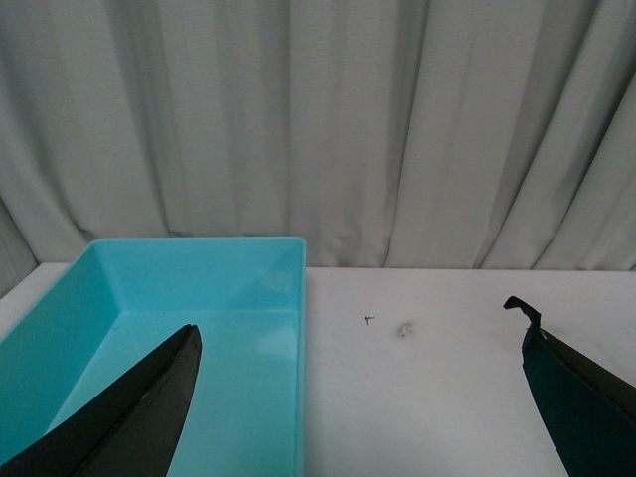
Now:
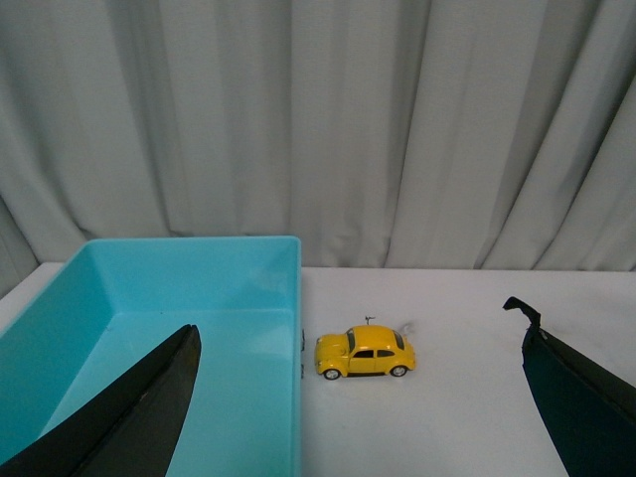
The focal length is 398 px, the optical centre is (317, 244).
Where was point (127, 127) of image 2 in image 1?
[127, 128]
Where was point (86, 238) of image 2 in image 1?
[86, 238]
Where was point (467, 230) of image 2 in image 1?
[466, 229]
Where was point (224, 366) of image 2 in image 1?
[224, 366]
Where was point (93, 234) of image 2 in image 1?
[93, 234]
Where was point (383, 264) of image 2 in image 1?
[382, 264]
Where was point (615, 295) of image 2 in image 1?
[614, 294]
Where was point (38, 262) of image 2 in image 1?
[37, 263]
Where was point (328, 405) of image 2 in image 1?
[327, 405]
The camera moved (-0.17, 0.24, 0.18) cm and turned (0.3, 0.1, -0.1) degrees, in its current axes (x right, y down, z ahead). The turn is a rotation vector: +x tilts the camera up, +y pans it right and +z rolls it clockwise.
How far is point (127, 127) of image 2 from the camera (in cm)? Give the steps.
Match in image 1: (127, 128)
Lens distortion: small
Corrected for the turn = (127, 128) rotated by (-0.3, -0.1, 0.1) degrees = (127, 130)
Shift in y = 130 - 127 = 3 px, too small to triangulate
Estimated depth: about 44.3 cm
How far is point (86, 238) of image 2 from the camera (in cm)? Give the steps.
Match in image 1: (86, 238)
Lens distortion: small
Corrected for the turn = (86, 238) rotated by (-0.3, -0.1, 0.1) degrees = (85, 240)
Shift in y = 240 - 238 = 2 px, too small to triangulate
Estimated depth: about 55.3 cm
